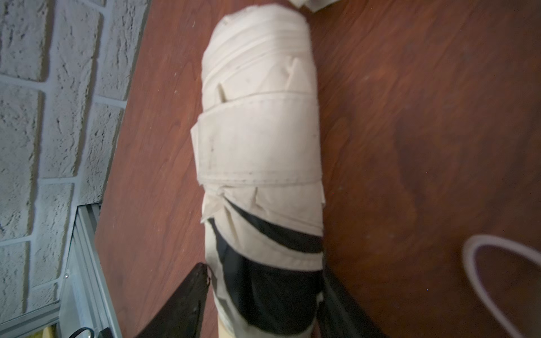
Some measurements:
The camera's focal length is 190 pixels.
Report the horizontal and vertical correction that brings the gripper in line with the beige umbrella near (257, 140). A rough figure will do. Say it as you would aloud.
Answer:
Left: zero centimetres / up: seven centimetres.
